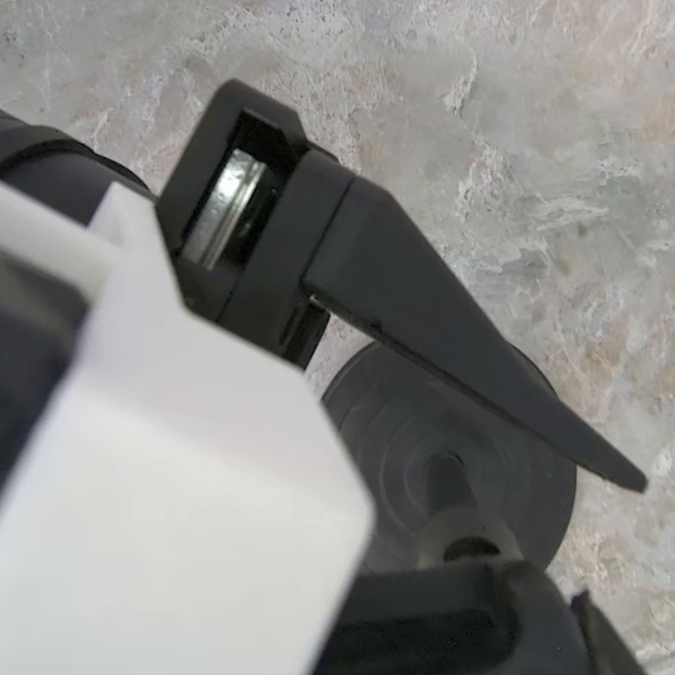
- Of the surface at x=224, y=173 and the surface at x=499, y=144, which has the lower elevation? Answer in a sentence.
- The surface at x=499, y=144 is lower.
